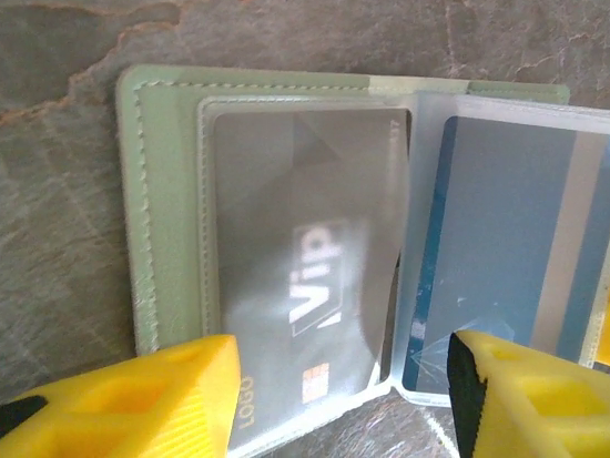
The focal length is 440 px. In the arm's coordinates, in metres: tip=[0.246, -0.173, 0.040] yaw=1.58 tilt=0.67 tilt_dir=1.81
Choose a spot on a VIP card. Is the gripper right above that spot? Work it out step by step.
VIP card: pixel (304, 281)
Going straight down, the gripper lands at: (292, 312)
Error right in the picture ≈ 0.004 m
Error up in the picture ≈ 0.008 m
Picture right, in the arm's axes = (cos(yaw), sin(yaw)) = (cos(1.58), sin(1.58)) = (-0.009, 1.000)
Picture up, in the arm's axes = (-sin(yaw), cos(yaw)) = (-1.000, -0.009)
Move = error right × picture right + error up × picture up = 0.004 × (-0.009, 1.000) + 0.008 × (-1.000, -0.009) = (-0.008, 0.004) m
Goal = tip + move = (0.246, -0.173) + (-0.008, 0.004) = (0.238, -0.169) m
Distance to move = √((-0.008)² + 0.004²) = 0.009 m
Lined up (within 0.02 m)? 0.009 < 0.02, so yes
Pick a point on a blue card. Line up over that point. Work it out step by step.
Blue card: pixel (509, 247)
Going straight down, the gripper lands at: (292, 312)
Error right in the picture ≈ 0.062 m
Error up in the picture ≈ 0.006 m
Picture right, in the arm's axes = (cos(yaw), sin(yaw)) = (cos(1.58), sin(1.58)) = (-0.009, 1.000)
Picture up, in the arm's axes = (-sin(yaw), cos(yaw)) = (-1.000, -0.009)
Move = error right × picture right + error up × picture up = 0.062 × (-0.009, 1.000) + 0.006 × (-1.000, -0.009) = (-0.007, 0.062) m
Goal = tip + move = (0.246, -0.173) + (-0.007, 0.062) = (0.239, -0.111) m
Distance to move = √((-0.007)² + 0.062²) = 0.062 m
Already lined up (within 0.02 m)? 0.062 ≥ 0.02, so no
